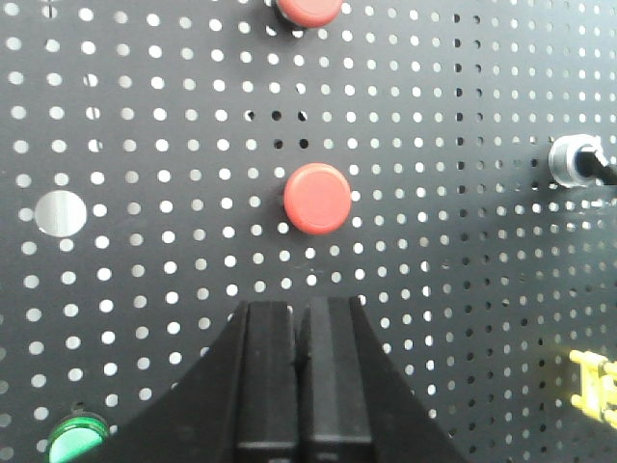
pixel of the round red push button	(318, 198)
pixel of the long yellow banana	Not in view.
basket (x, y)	No basket in view.
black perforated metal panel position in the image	(174, 290)
